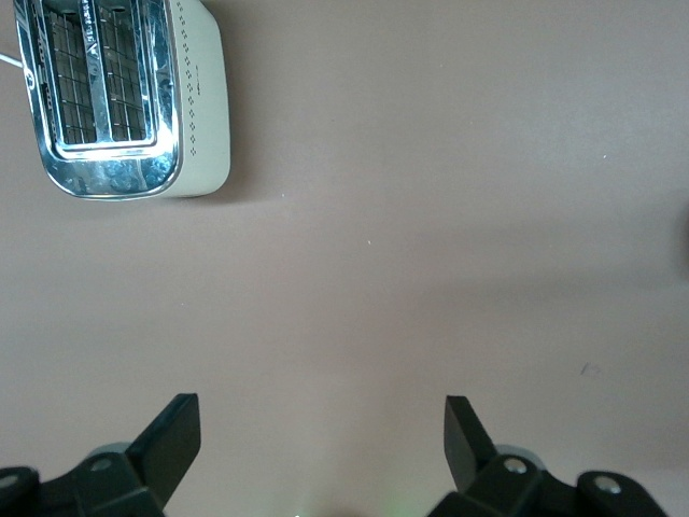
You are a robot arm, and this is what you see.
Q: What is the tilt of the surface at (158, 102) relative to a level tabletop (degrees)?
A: 1°.
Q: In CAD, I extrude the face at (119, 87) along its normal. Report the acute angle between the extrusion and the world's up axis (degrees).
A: 62°.
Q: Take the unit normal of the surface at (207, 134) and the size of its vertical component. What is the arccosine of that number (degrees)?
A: 90°.
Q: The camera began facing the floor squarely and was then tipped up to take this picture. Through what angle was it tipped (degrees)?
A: 10°.
